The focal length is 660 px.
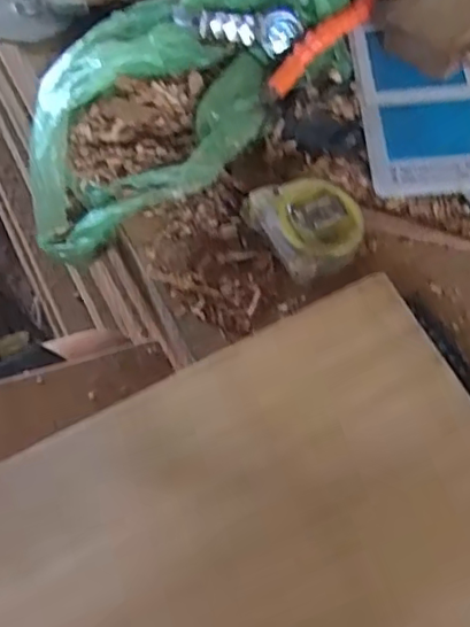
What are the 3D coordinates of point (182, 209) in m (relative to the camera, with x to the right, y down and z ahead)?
(-0.037, -0.074, 0.472)

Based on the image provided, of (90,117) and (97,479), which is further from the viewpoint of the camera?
(90,117)

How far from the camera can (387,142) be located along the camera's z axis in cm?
48.7

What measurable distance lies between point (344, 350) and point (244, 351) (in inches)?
2.19

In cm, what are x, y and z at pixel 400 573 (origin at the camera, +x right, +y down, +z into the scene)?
(7.8, 12.2, 31.3)

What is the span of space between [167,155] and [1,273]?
81.7cm

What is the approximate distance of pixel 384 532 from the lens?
12.57 inches

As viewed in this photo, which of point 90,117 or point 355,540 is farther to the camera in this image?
point 90,117

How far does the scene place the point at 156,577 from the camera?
12.99 inches

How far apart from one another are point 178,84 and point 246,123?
0.06 metres

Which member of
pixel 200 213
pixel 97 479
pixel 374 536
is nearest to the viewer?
pixel 374 536

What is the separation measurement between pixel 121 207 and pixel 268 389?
0.602 ft

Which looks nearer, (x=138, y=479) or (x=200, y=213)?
(x=138, y=479)

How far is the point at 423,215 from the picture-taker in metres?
0.49

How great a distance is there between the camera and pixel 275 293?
441 mm

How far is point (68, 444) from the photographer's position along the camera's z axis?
0.37 meters

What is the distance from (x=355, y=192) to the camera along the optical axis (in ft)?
1.61

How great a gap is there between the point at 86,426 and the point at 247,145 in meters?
0.24

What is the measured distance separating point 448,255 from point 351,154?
104 mm

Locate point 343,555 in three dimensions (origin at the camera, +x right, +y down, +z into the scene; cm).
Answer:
(5.2, 11.6, 32.1)

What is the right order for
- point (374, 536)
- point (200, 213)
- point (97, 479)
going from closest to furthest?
point (374, 536), point (97, 479), point (200, 213)

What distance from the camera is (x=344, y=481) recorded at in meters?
0.33

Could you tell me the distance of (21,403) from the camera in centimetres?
45.0
